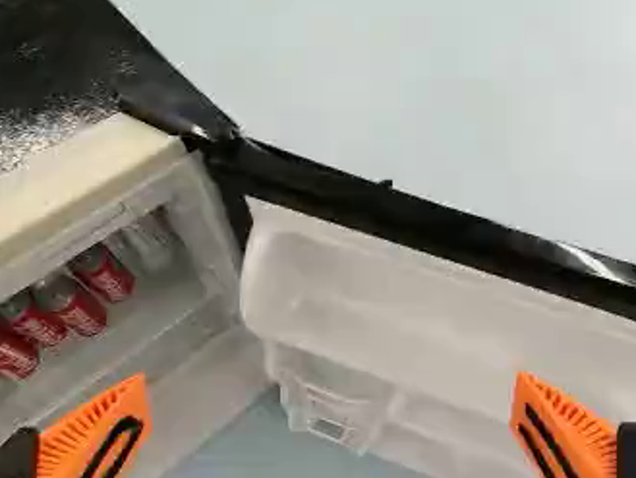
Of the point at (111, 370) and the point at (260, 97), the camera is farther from the point at (260, 97).
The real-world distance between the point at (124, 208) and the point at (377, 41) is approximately 149.7 centimetres.
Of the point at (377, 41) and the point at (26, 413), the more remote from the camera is the point at (377, 41).
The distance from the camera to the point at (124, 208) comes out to 35.1 centimetres.
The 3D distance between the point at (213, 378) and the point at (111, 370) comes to 34.4 centimetres.
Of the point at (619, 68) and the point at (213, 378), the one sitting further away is the point at (619, 68).
